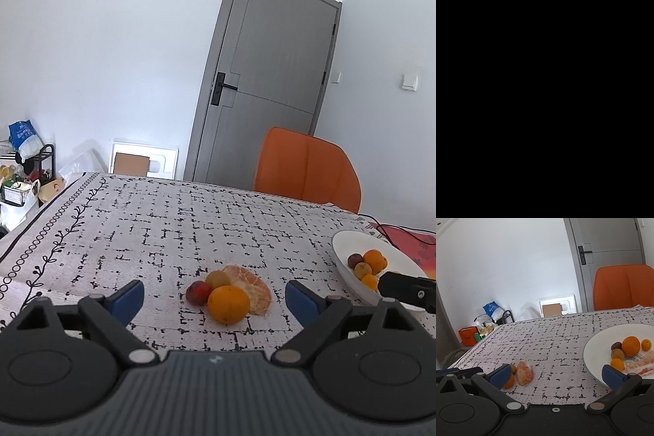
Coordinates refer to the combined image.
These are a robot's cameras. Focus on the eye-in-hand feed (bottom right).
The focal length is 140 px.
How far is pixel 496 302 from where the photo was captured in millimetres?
2050

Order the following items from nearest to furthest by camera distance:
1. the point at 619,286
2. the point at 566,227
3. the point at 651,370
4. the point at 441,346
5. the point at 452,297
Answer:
the point at 651,370 → the point at 619,286 → the point at 566,227 → the point at 441,346 → the point at 452,297

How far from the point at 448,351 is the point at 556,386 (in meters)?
2.775

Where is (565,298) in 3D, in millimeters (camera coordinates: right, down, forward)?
(253, -349, 1723)

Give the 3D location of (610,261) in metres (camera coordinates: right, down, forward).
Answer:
(0.734, -0.764, 1.383)

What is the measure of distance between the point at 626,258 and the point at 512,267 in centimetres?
143.7

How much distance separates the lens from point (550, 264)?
1613 millimetres

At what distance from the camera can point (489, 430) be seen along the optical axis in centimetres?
3.9

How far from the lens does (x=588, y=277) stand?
1543 millimetres

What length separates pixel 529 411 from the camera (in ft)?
0.174

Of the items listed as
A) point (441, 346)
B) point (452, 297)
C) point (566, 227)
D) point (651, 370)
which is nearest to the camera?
point (651, 370)

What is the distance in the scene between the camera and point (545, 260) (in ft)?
5.260

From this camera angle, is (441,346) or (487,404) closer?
(487,404)

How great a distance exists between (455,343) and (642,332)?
295.7 centimetres

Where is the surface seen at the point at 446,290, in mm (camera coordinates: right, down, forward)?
(-1925, -724, 2213)

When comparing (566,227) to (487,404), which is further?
(566,227)

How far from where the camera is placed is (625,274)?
0.670 metres

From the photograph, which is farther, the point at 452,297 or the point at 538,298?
the point at 452,297

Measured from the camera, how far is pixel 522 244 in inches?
62.17

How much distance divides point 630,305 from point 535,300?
1.353 m

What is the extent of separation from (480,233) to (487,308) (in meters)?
1.180

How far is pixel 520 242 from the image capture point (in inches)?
62.11

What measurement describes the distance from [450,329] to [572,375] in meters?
2.795
